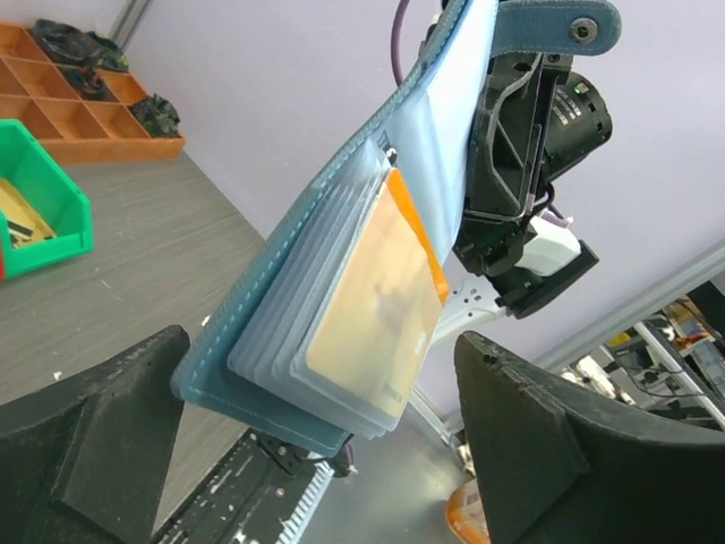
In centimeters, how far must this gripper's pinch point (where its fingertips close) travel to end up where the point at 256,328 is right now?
4.7

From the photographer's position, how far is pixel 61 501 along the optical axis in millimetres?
74

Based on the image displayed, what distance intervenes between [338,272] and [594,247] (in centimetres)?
81.2

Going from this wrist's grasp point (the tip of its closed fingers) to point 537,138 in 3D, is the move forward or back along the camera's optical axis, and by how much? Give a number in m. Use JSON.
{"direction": "forward", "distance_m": 0.112}

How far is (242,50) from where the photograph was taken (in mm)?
891

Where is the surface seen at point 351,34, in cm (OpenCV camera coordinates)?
(-1.9, -40.2, 83.0)

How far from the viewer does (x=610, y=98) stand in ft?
2.475

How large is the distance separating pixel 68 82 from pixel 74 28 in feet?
0.489

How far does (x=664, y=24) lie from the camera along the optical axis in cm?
71.1

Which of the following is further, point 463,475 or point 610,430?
point 463,475

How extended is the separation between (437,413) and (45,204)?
773mm

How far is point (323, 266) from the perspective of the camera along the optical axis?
105 mm

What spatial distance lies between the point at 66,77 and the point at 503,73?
0.778 m

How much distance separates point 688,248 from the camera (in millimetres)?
784

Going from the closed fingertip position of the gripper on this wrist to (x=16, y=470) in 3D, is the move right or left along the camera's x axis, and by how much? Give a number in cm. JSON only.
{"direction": "left", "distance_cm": 3.4}

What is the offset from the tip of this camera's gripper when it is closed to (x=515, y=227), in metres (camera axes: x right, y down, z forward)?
(0.125, -0.052, 0.218)

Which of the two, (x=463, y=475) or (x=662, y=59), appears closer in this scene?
(x=662, y=59)

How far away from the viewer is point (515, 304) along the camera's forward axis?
0.609m

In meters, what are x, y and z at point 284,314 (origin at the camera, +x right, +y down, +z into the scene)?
(-0.016, 0.009, 0.102)

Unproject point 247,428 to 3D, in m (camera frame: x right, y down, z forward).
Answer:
(-0.153, 0.207, 0.636)

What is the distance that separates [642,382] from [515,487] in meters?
1.033

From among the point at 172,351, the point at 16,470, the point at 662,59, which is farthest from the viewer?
the point at 662,59

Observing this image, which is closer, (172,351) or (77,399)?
(77,399)

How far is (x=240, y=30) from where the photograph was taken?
2.888 ft

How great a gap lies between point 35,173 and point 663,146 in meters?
0.874

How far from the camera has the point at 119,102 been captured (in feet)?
2.710

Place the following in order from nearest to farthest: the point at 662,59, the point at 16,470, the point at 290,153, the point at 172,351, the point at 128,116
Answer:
the point at 16,470, the point at 172,351, the point at 662,59, the point at 128,116, the point at 290,153
